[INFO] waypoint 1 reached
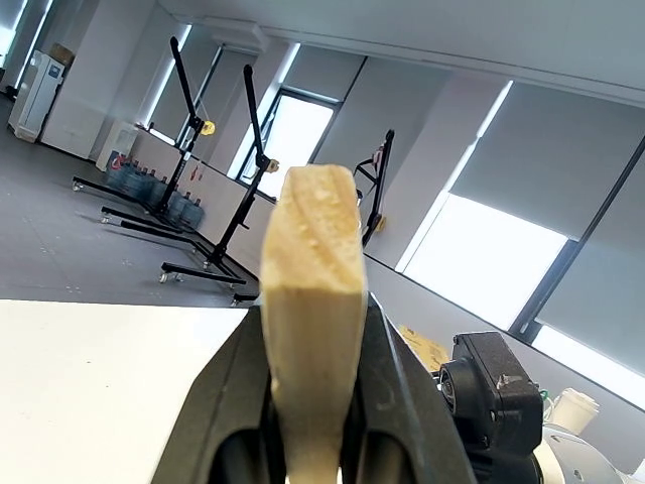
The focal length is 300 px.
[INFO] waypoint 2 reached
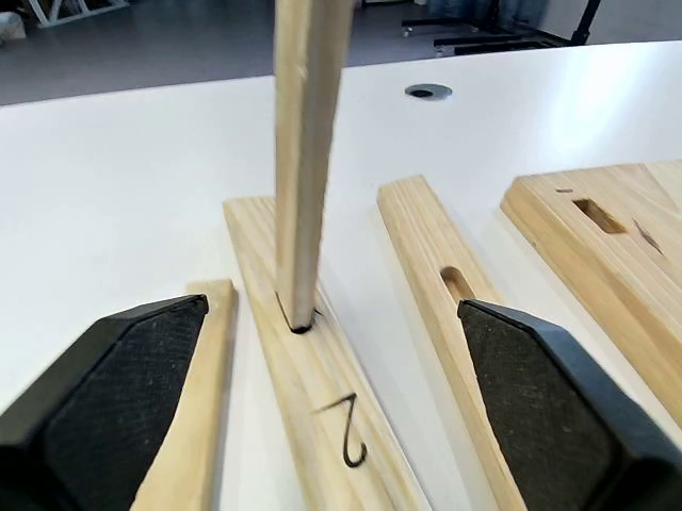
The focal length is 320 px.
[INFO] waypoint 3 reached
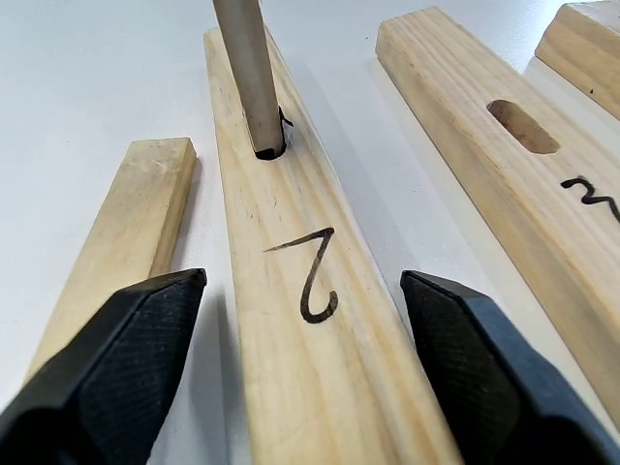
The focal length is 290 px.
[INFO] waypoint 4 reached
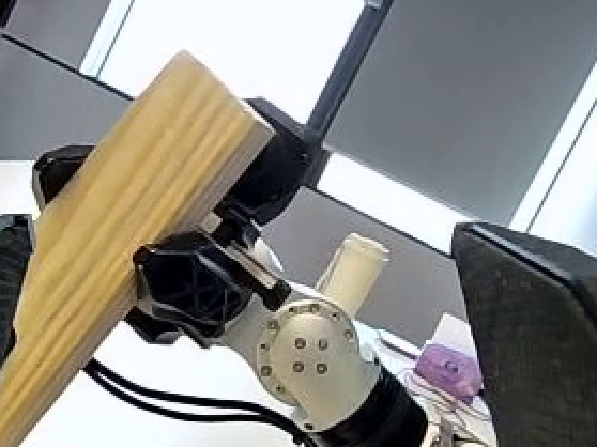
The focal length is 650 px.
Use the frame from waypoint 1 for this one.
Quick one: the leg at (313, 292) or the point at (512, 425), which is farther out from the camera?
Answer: The point at (512, 425).
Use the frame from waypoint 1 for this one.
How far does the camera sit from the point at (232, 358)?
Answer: ~64 mm.
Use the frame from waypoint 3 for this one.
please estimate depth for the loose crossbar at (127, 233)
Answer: ~103 mm.
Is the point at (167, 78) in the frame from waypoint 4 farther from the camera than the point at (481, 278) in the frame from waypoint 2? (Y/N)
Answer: Y.
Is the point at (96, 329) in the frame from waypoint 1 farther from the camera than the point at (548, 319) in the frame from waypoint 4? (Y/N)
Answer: Y.
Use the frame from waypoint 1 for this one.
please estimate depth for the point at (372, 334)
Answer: ~69 mm.
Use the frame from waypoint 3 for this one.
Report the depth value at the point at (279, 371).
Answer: ~71 mm.
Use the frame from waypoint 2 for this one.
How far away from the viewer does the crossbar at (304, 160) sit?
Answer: ~93 mm.
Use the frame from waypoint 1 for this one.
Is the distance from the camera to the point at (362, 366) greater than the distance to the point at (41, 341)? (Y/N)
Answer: N.
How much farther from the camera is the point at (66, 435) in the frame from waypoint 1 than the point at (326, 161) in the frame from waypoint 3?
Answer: 160 mm.
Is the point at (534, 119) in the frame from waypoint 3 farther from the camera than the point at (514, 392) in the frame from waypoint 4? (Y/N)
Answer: Y.
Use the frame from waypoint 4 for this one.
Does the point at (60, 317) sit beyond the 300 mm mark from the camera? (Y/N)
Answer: N.
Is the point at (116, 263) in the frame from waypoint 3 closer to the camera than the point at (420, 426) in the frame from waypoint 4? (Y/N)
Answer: Y.
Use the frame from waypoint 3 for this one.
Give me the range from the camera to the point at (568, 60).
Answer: ~154 mm.
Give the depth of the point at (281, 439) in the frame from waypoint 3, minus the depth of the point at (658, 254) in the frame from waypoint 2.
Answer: -105 mm.
